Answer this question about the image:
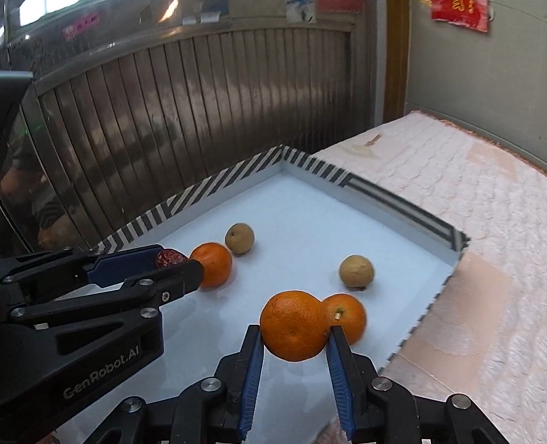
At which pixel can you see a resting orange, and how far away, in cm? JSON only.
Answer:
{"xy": [351, 314], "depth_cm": 13.4}

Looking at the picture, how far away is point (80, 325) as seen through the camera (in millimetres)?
66

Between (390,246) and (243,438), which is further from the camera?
(390,246)

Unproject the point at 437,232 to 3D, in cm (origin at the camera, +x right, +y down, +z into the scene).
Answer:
(13.1, 0.4, 18.5)

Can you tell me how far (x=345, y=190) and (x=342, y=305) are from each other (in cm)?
14.1

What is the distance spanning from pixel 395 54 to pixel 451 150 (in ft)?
1.28

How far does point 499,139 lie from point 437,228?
60.2 cm

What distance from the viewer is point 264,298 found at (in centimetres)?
18.2

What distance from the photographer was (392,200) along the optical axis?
21.3 cm

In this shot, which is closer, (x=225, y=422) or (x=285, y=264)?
(x=225, y=422)

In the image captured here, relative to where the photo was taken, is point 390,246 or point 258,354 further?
point 390,246

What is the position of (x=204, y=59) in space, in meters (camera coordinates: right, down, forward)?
(-0.101, -0.241, 0.326)

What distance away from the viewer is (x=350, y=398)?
0.06 metres

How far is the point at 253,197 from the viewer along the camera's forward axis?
28.2 centimetres

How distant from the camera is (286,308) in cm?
10.6

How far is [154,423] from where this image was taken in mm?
55

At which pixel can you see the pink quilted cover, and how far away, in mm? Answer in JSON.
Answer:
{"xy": [504, 237], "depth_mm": 207}

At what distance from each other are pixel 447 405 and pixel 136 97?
0.40 meters

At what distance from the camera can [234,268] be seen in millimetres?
207

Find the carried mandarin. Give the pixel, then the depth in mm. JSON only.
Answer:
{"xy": [295, 325], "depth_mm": 102}
